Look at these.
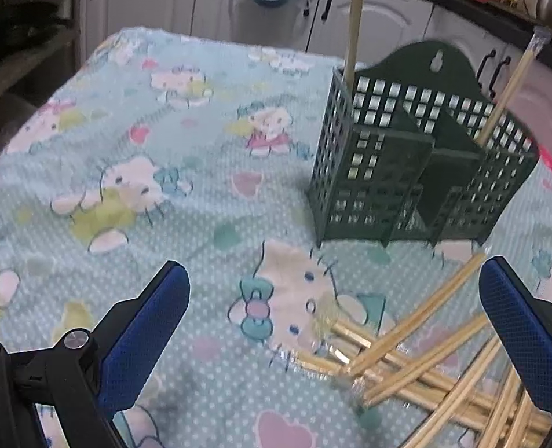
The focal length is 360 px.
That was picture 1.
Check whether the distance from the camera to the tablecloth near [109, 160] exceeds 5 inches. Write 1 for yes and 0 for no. 1
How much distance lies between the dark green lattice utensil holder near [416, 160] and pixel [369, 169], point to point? roughly 1.4 inches
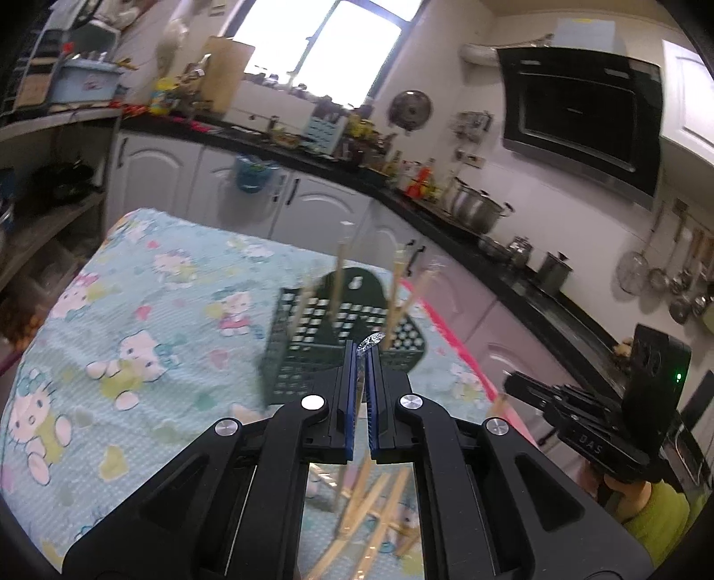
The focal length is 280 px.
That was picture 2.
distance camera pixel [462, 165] roughly 60.2 inches
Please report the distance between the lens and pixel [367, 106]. roughly 59.7 inches
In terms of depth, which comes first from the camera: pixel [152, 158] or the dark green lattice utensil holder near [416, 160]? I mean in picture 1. the dark green lattice utensil holder near [416, 160]
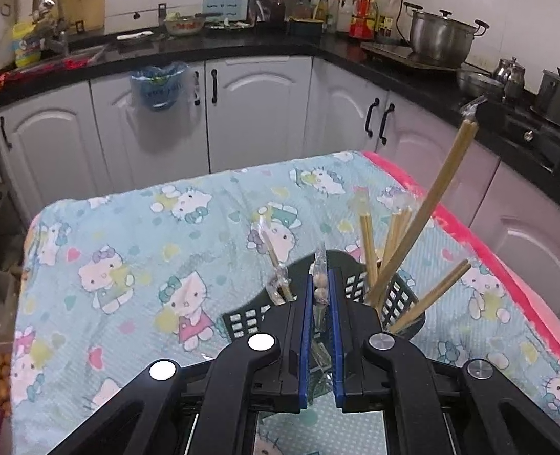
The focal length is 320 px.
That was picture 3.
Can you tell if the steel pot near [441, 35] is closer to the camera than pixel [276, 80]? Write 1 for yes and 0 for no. 1
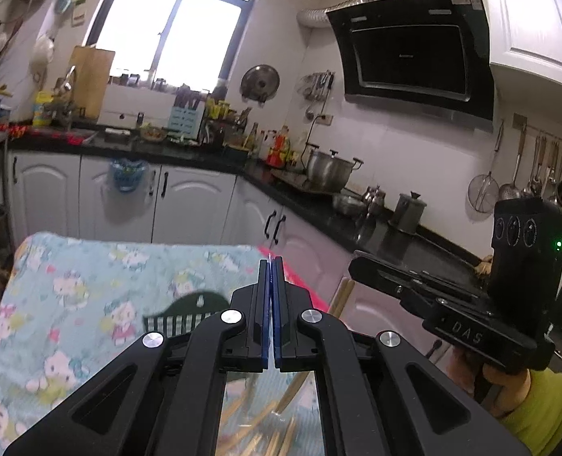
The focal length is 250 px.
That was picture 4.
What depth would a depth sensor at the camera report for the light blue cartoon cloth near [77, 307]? roughly 13.6 inches
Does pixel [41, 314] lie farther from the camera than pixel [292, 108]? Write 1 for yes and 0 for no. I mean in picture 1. 0
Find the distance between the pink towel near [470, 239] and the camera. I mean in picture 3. roughly 19.7 inches
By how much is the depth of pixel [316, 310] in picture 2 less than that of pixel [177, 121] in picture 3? 28.3 inches
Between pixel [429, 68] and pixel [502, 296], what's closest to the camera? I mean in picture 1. pixel [502, 296]
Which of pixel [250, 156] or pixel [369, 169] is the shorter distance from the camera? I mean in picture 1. pixel [369, 169]
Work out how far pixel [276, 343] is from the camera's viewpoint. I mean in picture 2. roughly 10.7 inches
